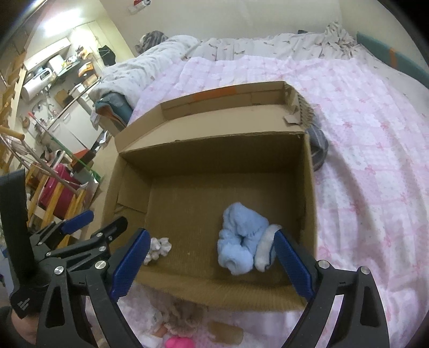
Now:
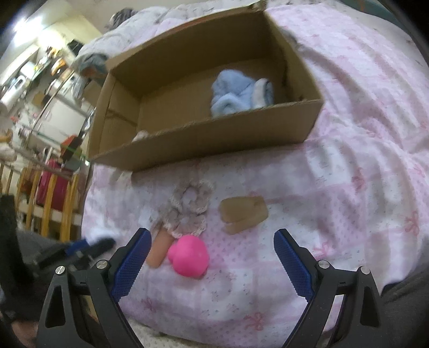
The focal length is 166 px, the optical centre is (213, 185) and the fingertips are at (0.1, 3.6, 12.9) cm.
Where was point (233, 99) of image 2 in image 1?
[237, 258]
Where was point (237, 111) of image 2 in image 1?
[238, 272]
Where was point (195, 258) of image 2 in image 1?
out of view
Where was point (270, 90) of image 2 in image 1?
[276, 243]
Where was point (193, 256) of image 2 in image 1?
out of view
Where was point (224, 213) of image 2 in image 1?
[211, 328]
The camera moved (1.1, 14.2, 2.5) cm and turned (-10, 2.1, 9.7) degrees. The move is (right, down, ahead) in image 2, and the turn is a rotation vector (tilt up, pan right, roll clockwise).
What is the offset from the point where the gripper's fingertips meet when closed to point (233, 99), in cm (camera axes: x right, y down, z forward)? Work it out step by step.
Same point in image 1: (237, 258)
Lens distortion: too large to triangulate
Depth by eye ≈ 16.6 cm
Right of the camera ≈ 2.2 cm
Down from the camera ≈ -9.6 cm
Offset = (right, down, depth) − fingertips = (2.2, -9.6, 16.6) − (0.1, 3.6, 12.9) = (2.1, -13.2, 3.7) cm
Would closing now pinch that exact spot? no
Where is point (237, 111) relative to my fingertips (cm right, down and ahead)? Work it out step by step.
Same point in image 1: (238, 272)
Lens distortion: too large to triangulate
Depth by eye ≈ 16.7 cm
Right of the camera ≈ 2.6 cm
Down from the camera ≈ -8.2 cm
Offset = (right, down, depth) − fingertips = (2.6, -8.2, 16.7) − (0.1, 3.6, 12.9) = (2.5, -11.8, 3.8) cm
Would closing now pinch that exact spot? no
